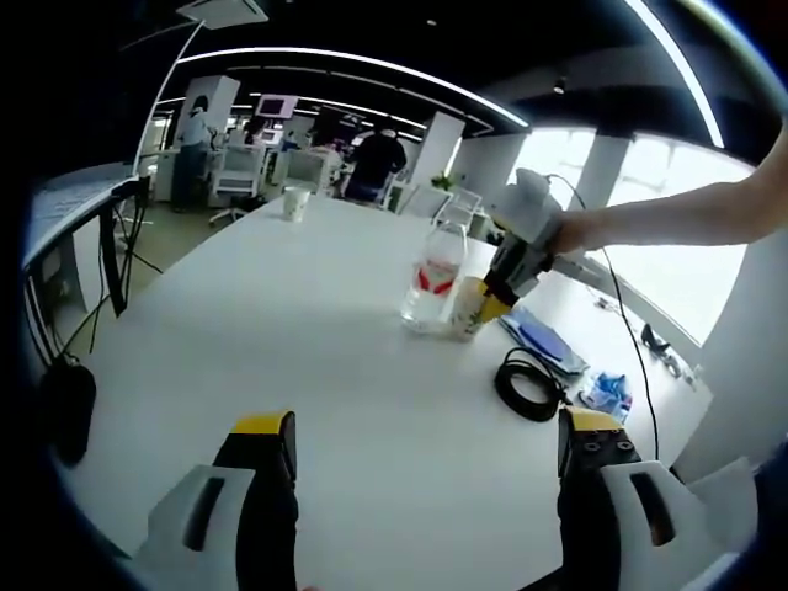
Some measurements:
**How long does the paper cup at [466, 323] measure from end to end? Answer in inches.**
3.7 inches.

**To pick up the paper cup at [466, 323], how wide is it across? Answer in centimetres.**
4.3 centimetres.

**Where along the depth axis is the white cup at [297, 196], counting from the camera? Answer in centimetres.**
56.8 centimetres.

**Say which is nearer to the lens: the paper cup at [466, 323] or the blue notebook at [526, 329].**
The paper cup.

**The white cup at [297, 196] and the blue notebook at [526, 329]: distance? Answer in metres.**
0.613 metres.

